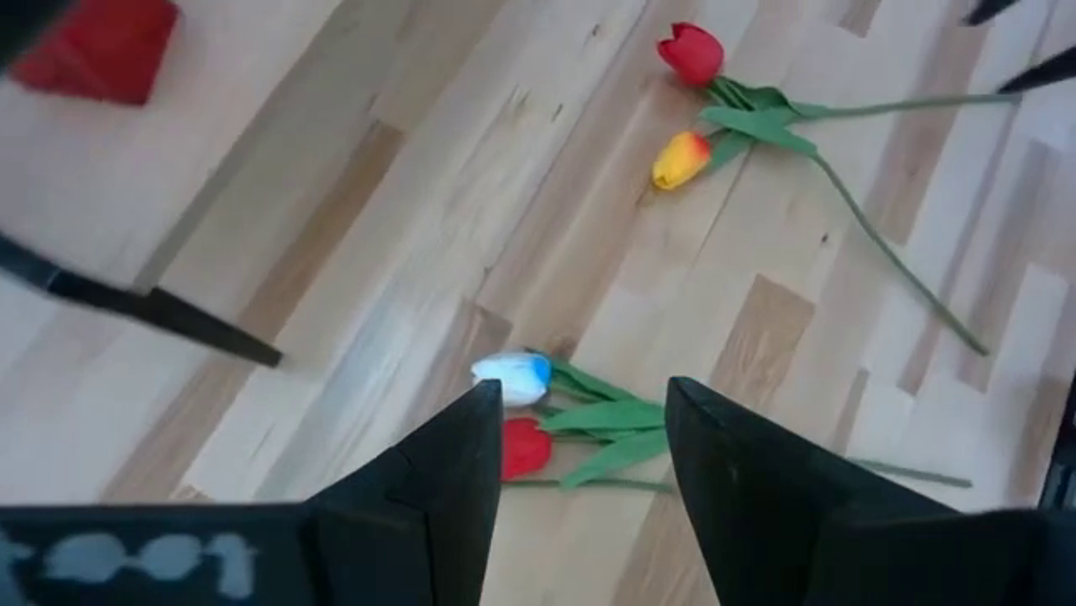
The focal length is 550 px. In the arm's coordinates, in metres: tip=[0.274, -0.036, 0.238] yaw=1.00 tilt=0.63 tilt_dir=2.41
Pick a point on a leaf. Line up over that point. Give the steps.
Leaf: at (636, 448)
Going straight down, the gripper lands at: (512, 442)
Offset right in the image ≈ 0.076 m
Offset up in the image ≈ -0.004 m
Image right, in the arm's axes = (cos(yaw), sin(yaw)) = (cos(1.00), sin(1.00)) = (0.540, 0.841)
Image up, in the arm's axes = (-sin(yaw), cos(yaw)) = (-0.841, 0.540)
Move = offset right × image right + offset up × image up = 0.076 × (0.540, 0.841) + (-0.004) × (-0.841, 0.540) = (0.044, 0.062) m
Target = tip + move = (0.274, -0.036) + (0.044, 0.062) = (0.318, 0.026) m
Distance to move = √(0.044² + 0.062²) = 0.076 m
Lined up already (within 0.02 m)? 0.076 ≥ 0.02, so no
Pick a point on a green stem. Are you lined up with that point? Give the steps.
Green stem: at (611, 482)
Going straight down, the gripper lands at: (512, 442)
Offset right in the image ≈ 0.062 m
Offset up in the image ≈ -0.024 m
Image right, in the arm's axes = (cos(yaw), sin(yaw)) = (cos(1.00), sin(1.00)) = (0.540, 0.841)
Image up, in the arm's axes = (-sin(yaw), cos(yaw)) = (-0.841, 0.540)
Move = offset right × image right + offset up × image up = 0.062 × (0.540, 0.841) + (-0.024) × (-0.841, 0.540) = (0.054, 0.039) m
Target = tip + move = (0.274, -0.036) + (0.054, 0.039) = (0.328, 0.003) m
Distance to move = √(0.054² + 0.039²) = 0.067 m
Lined up (within 0.02 m)? 0.067 ≥ 0.02, so no
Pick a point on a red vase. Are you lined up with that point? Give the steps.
Red vase: at (94, 56)
Going straight down, the gripper lands at: (512, 442)
Offset right in the image ≈ -0.172 m
Offset up in the image ≈ 0.136 m
Image right, in the arm's axes = (cos(yaw), sin(yaw)) = (cos(1.00), sin(1.00)) = (0.540, 0.841)
Image up, in the arm's axes = (-sin(yaw), cos(yaw)) = (-0.841, 0.540)
Move = offset right × image right + offset up × image up = -0.172 × (0.540, 0.841) + 0.136 × (-0.841, 0.540) = (-0.207, -0.071) m
Target = tip + move = (0.274, -0.036) + (-0.207, -0.071) = (0.067, -0.107) m
Distance to move = √((-0.207)² + (-0.071)²) = 0.219 m
Lined up (within 0.02 m)? 0.219 ≥ 0.02, so no
